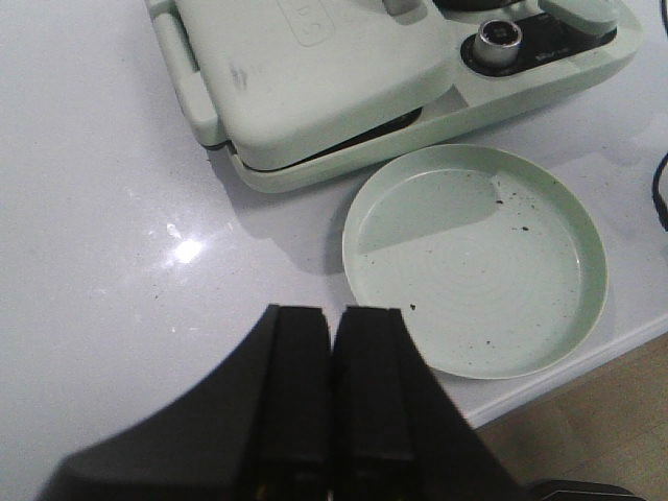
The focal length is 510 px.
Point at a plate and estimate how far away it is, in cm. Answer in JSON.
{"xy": [464, 237], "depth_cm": 39.7}
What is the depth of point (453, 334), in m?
0.36
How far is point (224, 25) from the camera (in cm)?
36.2
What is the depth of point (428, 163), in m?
0.42
